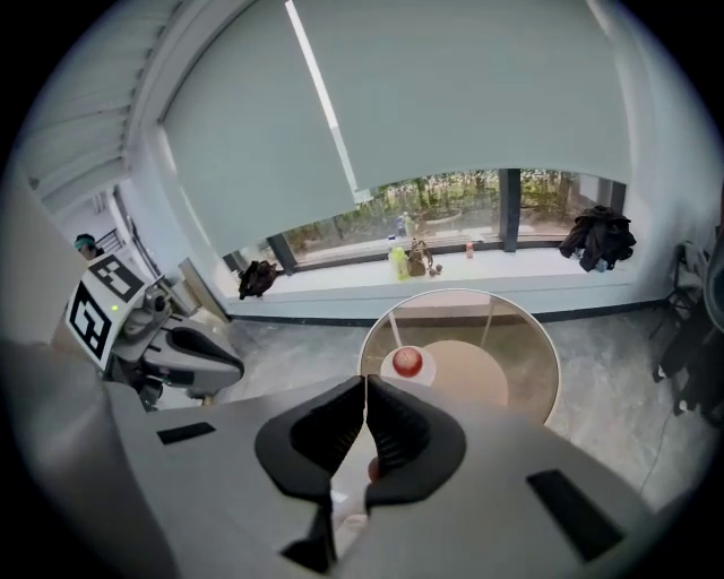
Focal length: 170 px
Q: Is the camera more than 41 inches away from the apple at pixel (407, 362)?
A: No
Q: Is the camera more than 18 inches away from the surface at (304, 381)?
A: Yes
Q: Is the camera more than 20 inches away from the surface at (423, 284)?
A: Yes
Q: Is the camera more than 90 inches away from the surface at (396, 279)?
A: No
